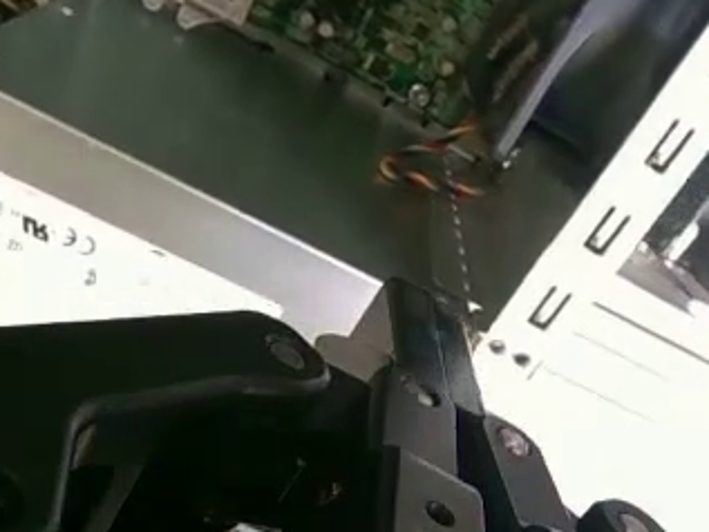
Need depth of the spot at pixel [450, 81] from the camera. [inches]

13.4 in

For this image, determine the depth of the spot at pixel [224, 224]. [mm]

215 mm

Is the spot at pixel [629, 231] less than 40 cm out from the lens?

yes

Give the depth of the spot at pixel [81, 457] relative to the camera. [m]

0.086 m

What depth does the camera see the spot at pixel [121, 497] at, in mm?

93 mm

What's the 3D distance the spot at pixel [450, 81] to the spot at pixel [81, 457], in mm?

277 mm

